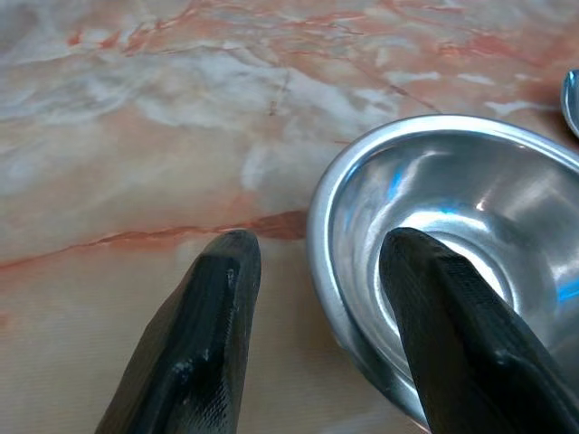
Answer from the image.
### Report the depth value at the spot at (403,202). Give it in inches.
6.2

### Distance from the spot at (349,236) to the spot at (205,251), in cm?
7.1

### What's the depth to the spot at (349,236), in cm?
13.8

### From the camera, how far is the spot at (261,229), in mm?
172

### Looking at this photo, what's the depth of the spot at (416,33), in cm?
28.5

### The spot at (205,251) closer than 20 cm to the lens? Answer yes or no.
Yes

